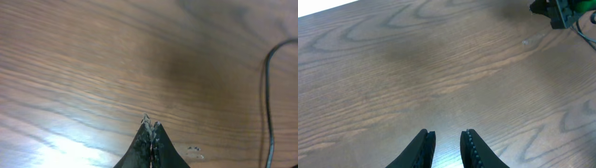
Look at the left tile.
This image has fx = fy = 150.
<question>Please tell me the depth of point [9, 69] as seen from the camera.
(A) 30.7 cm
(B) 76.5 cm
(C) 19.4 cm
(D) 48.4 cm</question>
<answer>C</answer>
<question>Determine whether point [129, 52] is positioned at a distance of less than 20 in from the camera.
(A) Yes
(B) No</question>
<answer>A</answer>
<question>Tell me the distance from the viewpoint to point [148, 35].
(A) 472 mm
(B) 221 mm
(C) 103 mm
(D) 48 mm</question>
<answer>B</answer>
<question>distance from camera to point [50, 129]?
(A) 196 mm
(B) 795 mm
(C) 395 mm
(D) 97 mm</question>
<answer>A</answer>
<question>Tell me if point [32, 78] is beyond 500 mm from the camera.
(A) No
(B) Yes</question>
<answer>A</answer>
